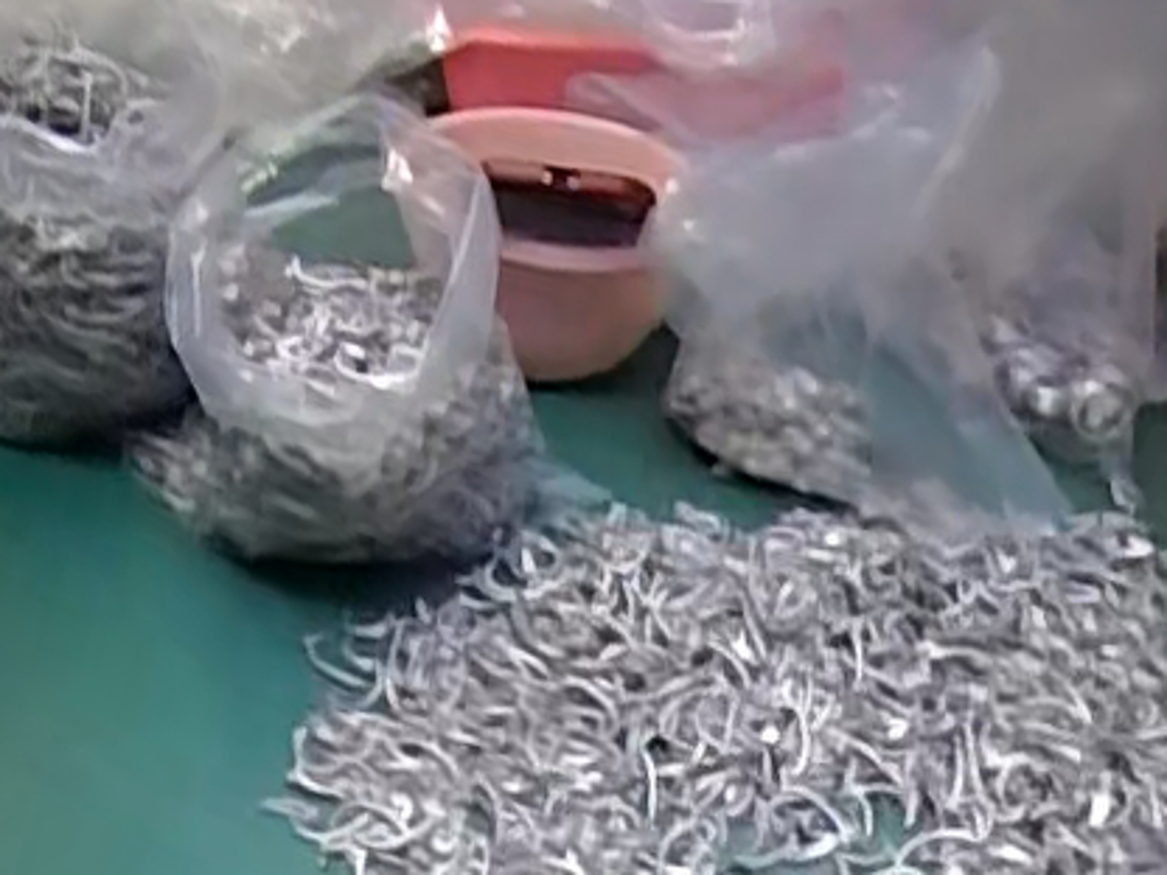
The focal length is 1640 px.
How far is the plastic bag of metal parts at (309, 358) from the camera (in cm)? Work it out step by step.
Edge pixels: (353, 94), (350, 562)
Real size ≈ 17.9 cm
Size in pixels = √((353 − 350)² + (562 − 94)²) = 468 px
Distance = focal length × real size ÷ size in pixels = 1640 × 17.9 ÷ 468 = 62.7 cm
